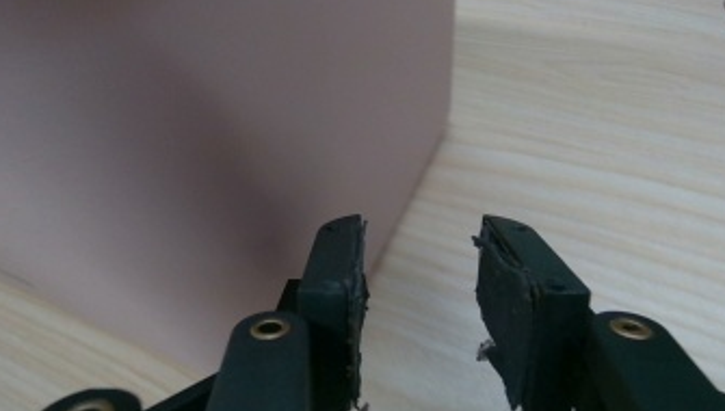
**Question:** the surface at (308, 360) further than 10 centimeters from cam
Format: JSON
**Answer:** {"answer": false}

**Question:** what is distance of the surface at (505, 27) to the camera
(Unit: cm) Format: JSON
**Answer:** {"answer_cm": 26.0}

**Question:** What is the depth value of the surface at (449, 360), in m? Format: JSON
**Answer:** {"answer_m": 0.141}

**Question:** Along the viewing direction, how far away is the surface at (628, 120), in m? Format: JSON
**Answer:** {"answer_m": 0.200}

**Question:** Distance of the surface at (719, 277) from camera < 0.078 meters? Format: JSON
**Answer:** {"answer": false}

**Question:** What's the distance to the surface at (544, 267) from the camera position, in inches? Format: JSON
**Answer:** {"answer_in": 3.1}

